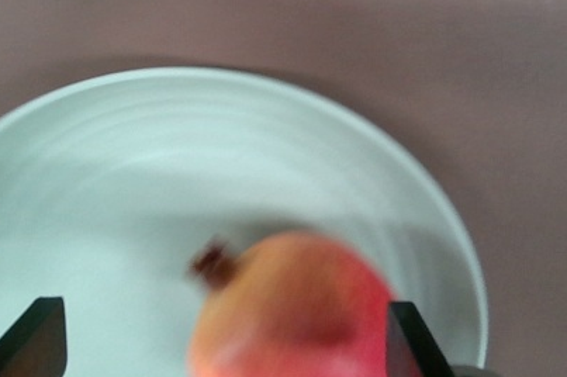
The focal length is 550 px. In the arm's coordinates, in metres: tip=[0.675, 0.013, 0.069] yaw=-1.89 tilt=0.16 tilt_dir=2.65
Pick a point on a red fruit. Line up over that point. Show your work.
Red fruit: at (298, 352)
Where the gripper would land: (235, 275)
Error right in the picture: about 0.021 m
Error up in the picture: about -0.014 m
Picture right, in the arm's axes = (cos(yaw), sin(yaw)) = (cos(-1.89), sin(-1.89)) = (-0.314, -0.949)
Picture up, in the arm's axes = (-sin(yaw), cos(yaw)) = (0.949, -0.314)
Move = error right * picture right + error up * picture up = 0.021 * (-0.314, -0.949) + (-0.014) * (0.949, -0.314) = (-0.020, -0.016) m
Target = tip + move = (0.675, 0.013) + (-0.020, -0.016) = (0.655, -0.003) m
Length of the move = sqrt((-0.020)^2 + (-0.016)^2) = 0.026 m
Lined up already (within 0.02 m)? 0.026 >= 0.02, so no
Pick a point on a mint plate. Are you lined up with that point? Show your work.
Mint plate: at (66, 183)
Where the gripper would land: (235, 275)
Error right in the picture: about -0.068 m
Error up in the picture: about 0.019 m
Picture right, in the arm's axes = (cos(yaw), sin(yaw)) = (cos(-1.89), sin(-1.89)) = (-0.314, -0.949)
Picture up, in the arm's axes = (-sin(yaw), cos(yaw)) = (0.949, -0.314)
Move = error right * picture right + error up * picture up = -0.068 * (-0.314, -0.949) + 0.019 * (0.949, -0.314) = (0.039, 0.059) m
Target = tip + move = (0.675, 0.013) + (0.039, 0.059) = (0.714, 0.072) m
Length of the move = sqrt(0.039^2 + 0.059^2) = 0.071 m
Lined up (within 0.02 m)? 0.071 >= 0.02, so no
